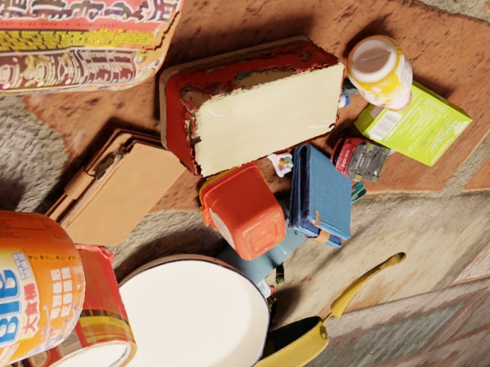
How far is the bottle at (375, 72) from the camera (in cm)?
80.6
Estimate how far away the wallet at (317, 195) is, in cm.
90.3
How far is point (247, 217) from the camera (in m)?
0.78
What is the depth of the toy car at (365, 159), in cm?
92.2
